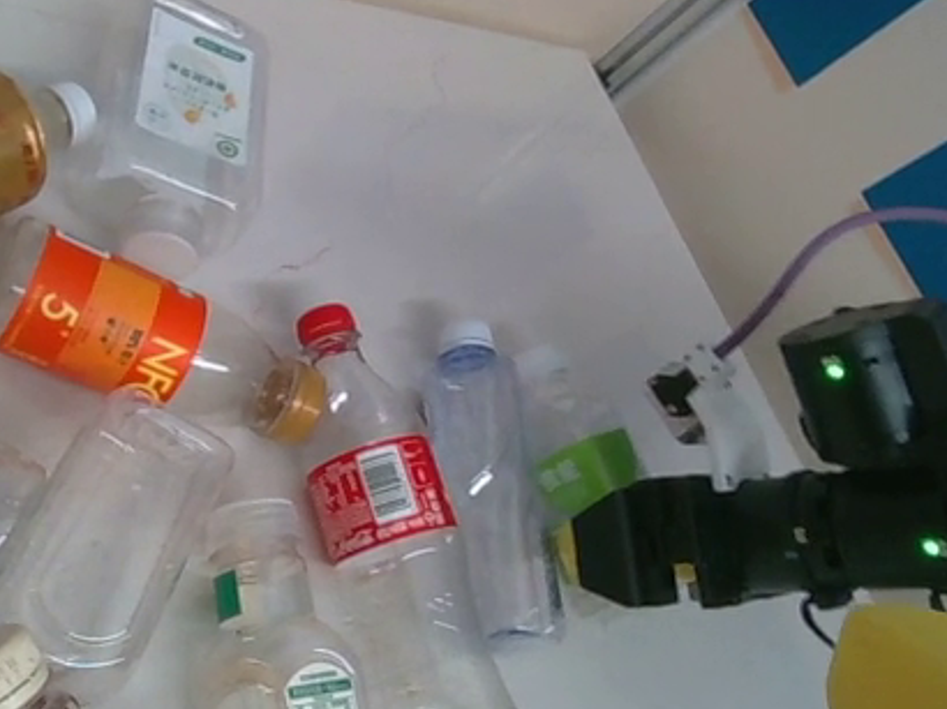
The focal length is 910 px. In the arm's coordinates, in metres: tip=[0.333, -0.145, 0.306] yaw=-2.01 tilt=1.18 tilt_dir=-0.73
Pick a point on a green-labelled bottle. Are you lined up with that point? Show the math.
Green-labelled bottle: at (590, 476)
Where the gripper would land if lowered straight down: below the picture
Error right in the picture ≈ 0.303 m
Error up in the picture ≈ 0.197 m
Picture right, in the arm's axes = (cos(yaw), sin(yaw)) = (cos(-2.01), sin(-2.01)) = (-0.425, -0.905)
Picture up, in the arm's axes = (-sin(yaw), cos(yaw)) = (0.905, -0.425)
Move = error right · picture right + error up · picture up = 0.303 · (-0.425, -0.905) + 0.197 · (0.905, -0.425) = (0.050, -0.358) m
New position = tip + move = (0.333, -0.145) + (0.050, -0.358) = (0.383, -0.503) m
Length of the move = √(0.050² + (-0.358)²) = 0.361 m
Lined up (within 0.02 m)? 0.361 ≥ 0.02, so no
